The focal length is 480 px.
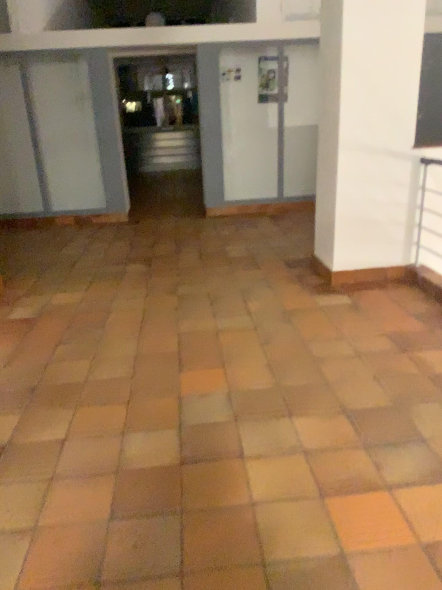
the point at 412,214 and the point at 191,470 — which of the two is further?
the point at 412,214

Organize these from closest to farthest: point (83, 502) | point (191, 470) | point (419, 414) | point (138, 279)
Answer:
point (83, 502) < point (191, 470) < point (419, 414) < point (138, 279)

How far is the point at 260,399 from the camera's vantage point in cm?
241

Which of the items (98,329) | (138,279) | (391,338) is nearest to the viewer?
(391,338)

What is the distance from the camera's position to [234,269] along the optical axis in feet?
14.4

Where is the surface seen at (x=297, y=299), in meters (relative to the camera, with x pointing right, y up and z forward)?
(0.58, -0.08, 3.66)

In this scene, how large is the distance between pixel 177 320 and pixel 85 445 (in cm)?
137

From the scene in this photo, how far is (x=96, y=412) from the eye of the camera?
2350 mm

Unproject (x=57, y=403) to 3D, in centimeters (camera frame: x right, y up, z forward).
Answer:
(-82, -58, 245)

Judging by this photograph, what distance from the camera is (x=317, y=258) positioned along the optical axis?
4137mm

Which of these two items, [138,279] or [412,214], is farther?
[138,279]

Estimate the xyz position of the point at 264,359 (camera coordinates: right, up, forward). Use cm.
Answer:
(26, -41, 279)

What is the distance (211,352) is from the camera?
9.50ft

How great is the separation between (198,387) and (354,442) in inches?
33.3

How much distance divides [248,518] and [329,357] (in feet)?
4.20

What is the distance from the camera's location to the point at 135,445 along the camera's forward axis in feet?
6.89

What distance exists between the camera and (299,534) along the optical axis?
1.61 meters

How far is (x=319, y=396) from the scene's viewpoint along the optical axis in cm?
241

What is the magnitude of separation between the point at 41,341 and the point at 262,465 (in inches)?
72.9

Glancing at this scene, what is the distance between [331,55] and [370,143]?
0.67 metres

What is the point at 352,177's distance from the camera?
11.9ft

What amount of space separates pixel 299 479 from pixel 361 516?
269 millimetres

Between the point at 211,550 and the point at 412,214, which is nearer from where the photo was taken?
the point at 211,550
